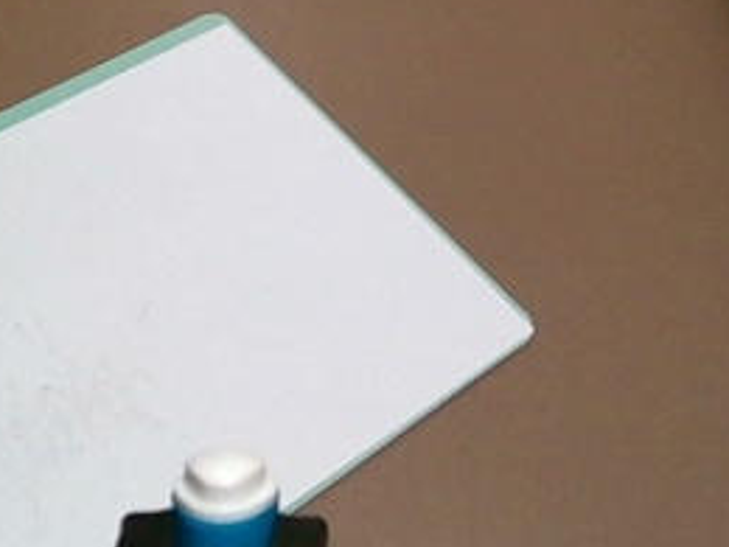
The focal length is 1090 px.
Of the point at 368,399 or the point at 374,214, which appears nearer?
the point at 368,399

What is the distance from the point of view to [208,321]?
1.383 feet

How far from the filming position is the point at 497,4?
0.541 m

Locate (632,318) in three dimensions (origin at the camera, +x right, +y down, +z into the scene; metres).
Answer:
(0.107, 0.017, 0.446)

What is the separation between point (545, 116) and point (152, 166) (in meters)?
0.181

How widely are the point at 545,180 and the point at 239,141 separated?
13.5cm

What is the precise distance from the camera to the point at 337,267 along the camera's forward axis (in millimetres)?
443

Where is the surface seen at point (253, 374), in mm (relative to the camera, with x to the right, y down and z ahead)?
(-42, 37, 411)

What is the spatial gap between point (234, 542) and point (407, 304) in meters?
0.289

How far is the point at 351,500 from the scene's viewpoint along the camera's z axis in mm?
390

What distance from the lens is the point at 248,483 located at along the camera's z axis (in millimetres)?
150

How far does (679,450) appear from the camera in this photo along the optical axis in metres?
0.415

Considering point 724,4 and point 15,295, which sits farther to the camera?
point 724,4

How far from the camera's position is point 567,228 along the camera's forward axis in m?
0.468

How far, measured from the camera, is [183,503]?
0.151 meters

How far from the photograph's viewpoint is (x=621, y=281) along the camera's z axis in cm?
45.5

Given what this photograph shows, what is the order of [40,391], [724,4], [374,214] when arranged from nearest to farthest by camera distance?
1. [40,391]
2. [374,214]
3. [724,4]

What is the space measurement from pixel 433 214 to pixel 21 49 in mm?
208

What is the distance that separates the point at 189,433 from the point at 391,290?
0.100m

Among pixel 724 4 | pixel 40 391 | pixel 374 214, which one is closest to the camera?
pixel 40 391

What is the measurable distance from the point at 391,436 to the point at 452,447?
23 millimetres

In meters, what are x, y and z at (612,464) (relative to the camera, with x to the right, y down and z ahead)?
(0.090, 0.069, 0.409)
